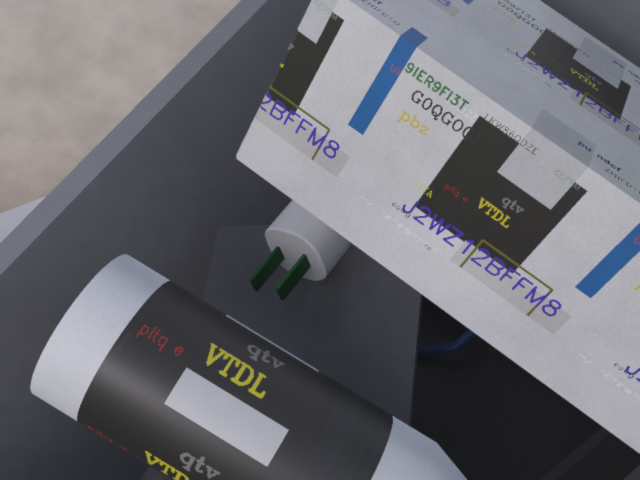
the surface at 585,146 distance from the surface at 343,301 - 11.3 centimeters
the surface at 62,311 z-depth - 29.4 centimeters
closer to viewer the surface at 121,384 vs the surface at 97,257 - the surface at 121,384
the surface at 585,146 vs the surface at 343,301 farther - the surface at 343,301
depth of the surface at 386,98 - 21.0 centimeters
